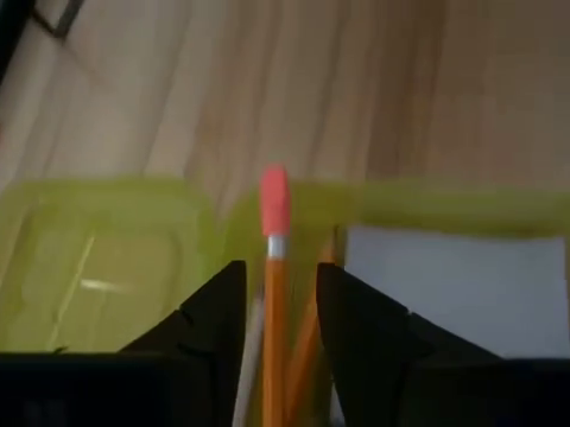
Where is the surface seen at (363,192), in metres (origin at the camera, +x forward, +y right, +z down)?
(0.179, 0.035, -0.009)

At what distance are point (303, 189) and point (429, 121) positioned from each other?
66 millimetres

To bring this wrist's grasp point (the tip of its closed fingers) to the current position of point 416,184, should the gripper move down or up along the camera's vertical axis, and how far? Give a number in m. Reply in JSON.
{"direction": "up", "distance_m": 0.033}

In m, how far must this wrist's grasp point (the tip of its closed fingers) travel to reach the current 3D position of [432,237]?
0.08

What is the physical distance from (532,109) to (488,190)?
42mm

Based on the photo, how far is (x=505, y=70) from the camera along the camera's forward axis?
0.606 ft

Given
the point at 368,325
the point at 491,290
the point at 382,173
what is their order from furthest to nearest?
the point at 382,173 → the point at 491,290 → the point at 368,325

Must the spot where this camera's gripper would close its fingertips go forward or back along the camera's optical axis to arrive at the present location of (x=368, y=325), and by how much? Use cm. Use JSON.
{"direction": "back", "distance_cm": 3.8}

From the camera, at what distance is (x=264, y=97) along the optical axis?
204 mm

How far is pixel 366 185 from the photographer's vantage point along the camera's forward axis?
0.18 metres

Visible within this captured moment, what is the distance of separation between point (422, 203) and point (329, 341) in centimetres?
10.1

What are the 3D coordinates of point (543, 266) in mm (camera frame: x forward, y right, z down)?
(147, 93, 19)

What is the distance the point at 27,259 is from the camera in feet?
0.66

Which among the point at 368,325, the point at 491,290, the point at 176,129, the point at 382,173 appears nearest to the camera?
the point at 368,325

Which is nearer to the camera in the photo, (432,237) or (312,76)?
(432,237)

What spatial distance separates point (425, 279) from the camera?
157 millimetres

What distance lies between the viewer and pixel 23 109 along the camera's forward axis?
0.773ft

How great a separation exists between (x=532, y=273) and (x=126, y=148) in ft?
0.65

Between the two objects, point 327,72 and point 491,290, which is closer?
point 491,290

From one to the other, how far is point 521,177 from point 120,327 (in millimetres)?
192

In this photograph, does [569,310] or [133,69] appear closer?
[569,310]

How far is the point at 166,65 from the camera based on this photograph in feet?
0.73

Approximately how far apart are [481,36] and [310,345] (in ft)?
0.54

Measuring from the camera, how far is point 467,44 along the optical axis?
0.630 feet

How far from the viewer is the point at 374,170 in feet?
0.59

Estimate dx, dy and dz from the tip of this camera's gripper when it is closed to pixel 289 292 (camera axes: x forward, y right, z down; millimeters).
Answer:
(57, 1, 14)

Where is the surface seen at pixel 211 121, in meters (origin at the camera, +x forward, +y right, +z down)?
(0.205, -0.040, -0.050)
